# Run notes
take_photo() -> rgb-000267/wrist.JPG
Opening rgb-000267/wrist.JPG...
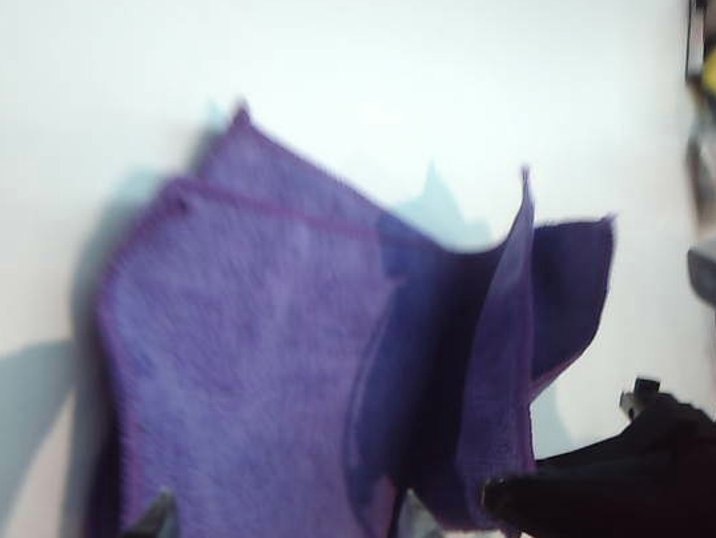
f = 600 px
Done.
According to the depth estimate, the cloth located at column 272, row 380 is 22 cm from the camera.
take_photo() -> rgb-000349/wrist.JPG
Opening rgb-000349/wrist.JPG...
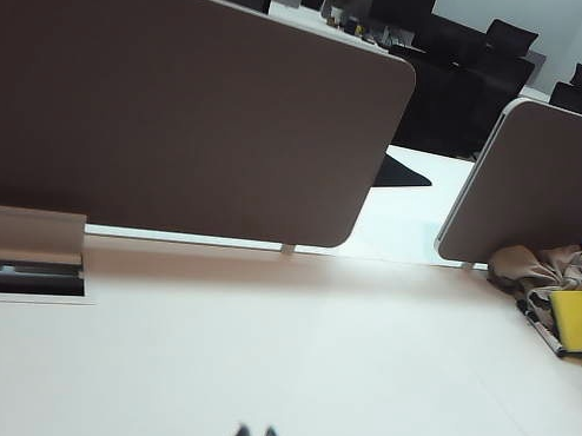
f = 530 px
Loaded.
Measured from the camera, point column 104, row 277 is 69 cm away.
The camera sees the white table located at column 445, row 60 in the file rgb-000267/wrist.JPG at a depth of 33 cm.
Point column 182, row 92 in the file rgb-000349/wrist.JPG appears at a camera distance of 68 cm.
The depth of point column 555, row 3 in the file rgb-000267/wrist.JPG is 43 cm.
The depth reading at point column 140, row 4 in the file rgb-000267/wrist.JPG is 20 cm.
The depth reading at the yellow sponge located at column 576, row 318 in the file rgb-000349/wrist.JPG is 88 cm.
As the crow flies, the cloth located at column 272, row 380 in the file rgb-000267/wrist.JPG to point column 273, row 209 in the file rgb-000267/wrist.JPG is 6 cm.
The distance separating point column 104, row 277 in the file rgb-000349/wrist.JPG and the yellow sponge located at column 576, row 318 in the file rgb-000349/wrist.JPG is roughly 75 cm.
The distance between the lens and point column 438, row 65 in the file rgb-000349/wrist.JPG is 271 cm.
